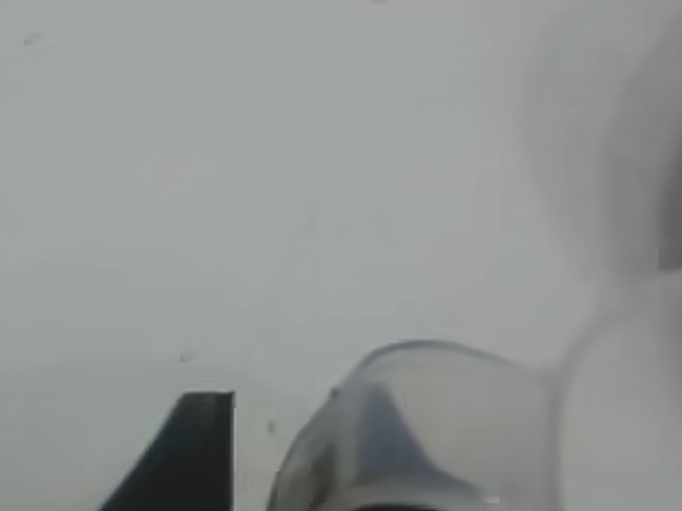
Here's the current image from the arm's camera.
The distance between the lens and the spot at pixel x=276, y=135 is 26.2 centimeters.
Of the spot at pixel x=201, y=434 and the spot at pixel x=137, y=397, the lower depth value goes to the spot at pixel x=201, y=434.
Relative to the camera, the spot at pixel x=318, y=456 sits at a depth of 20.6 centimeters.
